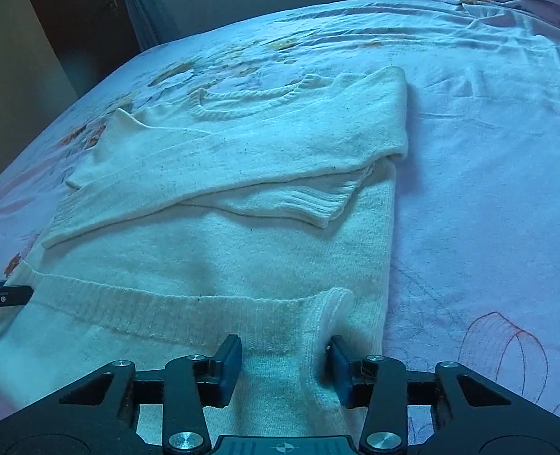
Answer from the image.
What's the camera's distance to point (159, 63)?
0.919m
For this image, determine the depth of point (489, 118).
0.251m
If I'm looking through this camera, how far away is point (139, 213)?
0.272m
